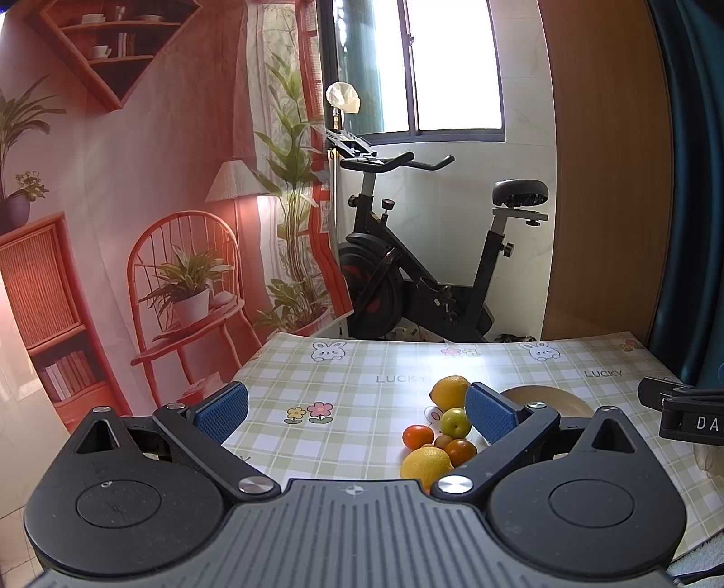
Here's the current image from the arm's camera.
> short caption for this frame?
Gripper facing a table with fruit
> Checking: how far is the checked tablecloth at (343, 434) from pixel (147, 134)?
851 millimeters.
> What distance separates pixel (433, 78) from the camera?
1367 millimeters.
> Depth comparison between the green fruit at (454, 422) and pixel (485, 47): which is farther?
Pixel (485, 47).
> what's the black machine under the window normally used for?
It's an exercise bike, used for indoor cycling workouts.
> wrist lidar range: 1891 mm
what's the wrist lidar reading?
1891 mm
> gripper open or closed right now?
Open
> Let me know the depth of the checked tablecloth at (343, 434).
472 millimeters.
